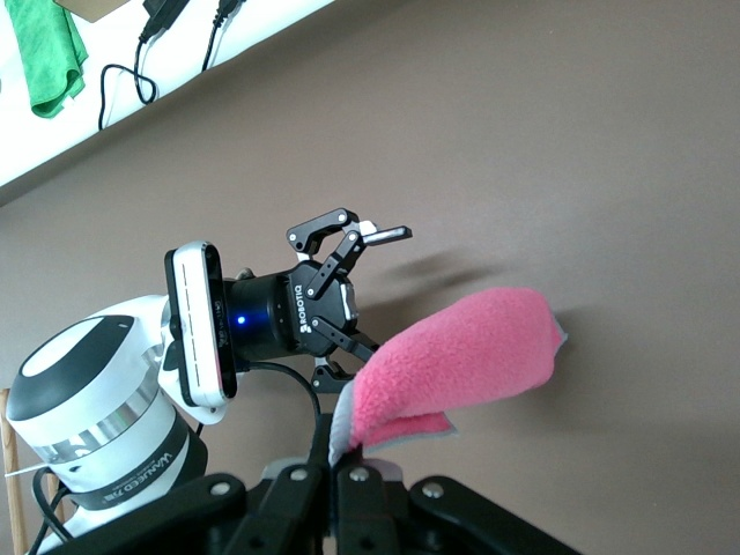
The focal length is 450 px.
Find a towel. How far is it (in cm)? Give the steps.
Location: (451, 365)
Edge pixels: (411, 326), (452, 409)
Apparent span = sqrt((452 - 411)^2 + (409 - 326)^2) = 93 px
Actual span ≈ 3.4 cm
Distance from the camera = focal length * actual span / apparent span = 450 * 3.4 / 93 = 16.5 cm
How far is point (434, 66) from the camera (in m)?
0.532
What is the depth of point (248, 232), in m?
0.645
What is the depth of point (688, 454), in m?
0.402
